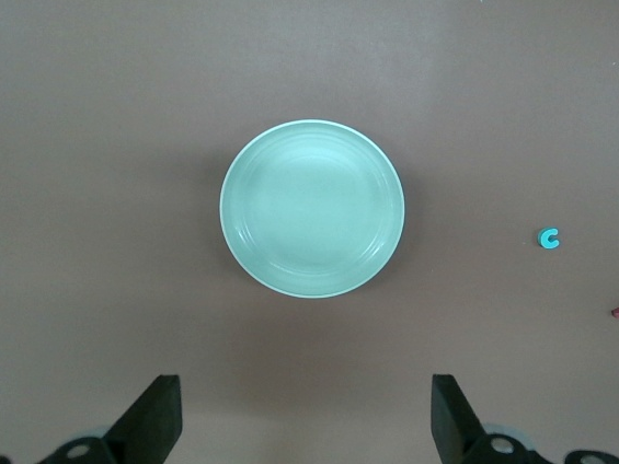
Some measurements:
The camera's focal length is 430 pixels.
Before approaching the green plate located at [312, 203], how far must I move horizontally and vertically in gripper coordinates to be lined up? Left: 14 mm, up: 58 mm.
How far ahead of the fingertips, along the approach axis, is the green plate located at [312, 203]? 313 mm.
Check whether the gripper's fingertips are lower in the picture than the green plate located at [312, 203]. Yes.
